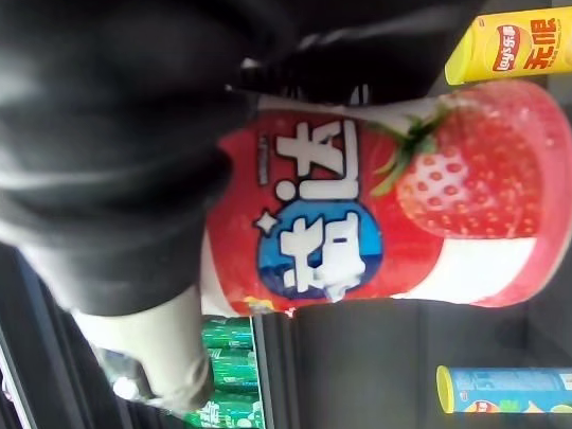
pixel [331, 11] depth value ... 0.069 m
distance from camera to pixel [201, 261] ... 0.080 m
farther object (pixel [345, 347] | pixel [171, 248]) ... Pixel [345, 347]
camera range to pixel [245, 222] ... 0.079 m
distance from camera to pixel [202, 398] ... 0.089 m
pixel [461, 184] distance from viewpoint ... 0.080 m
